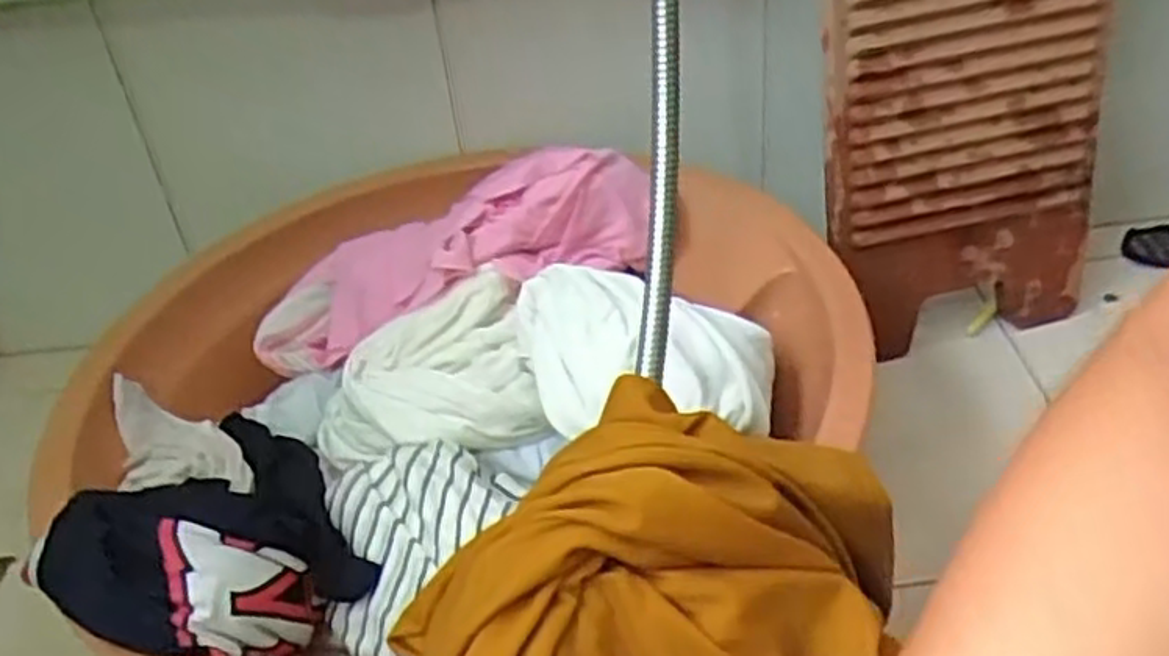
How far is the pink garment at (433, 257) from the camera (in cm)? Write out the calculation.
Opposite edges: (265, 315), (648, 189)
Real size ≈ 28.1 cm
Size in the image = √((648 - 265)² + (315 - 189)²) = 403 px
Focal length ≈ 1000 px
Depth = focal length · real size / size in the image = 1000 · 28.1 / 403 = 69.7 cm
